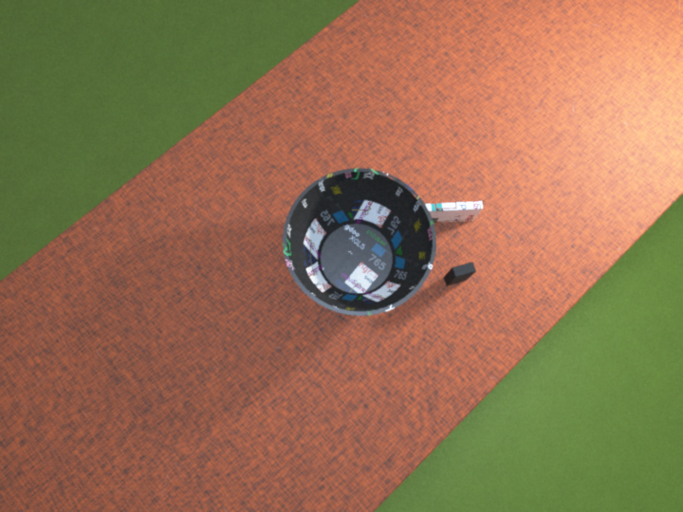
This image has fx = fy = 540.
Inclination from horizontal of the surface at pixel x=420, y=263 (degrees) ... 71
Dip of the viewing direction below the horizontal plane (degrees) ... 75
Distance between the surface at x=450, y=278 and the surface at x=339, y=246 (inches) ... 6
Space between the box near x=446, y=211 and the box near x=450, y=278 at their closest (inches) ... 3
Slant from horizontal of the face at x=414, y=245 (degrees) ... 64
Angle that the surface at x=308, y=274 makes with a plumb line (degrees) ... 27
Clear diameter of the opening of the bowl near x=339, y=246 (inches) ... 7
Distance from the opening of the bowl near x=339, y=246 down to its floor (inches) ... 4
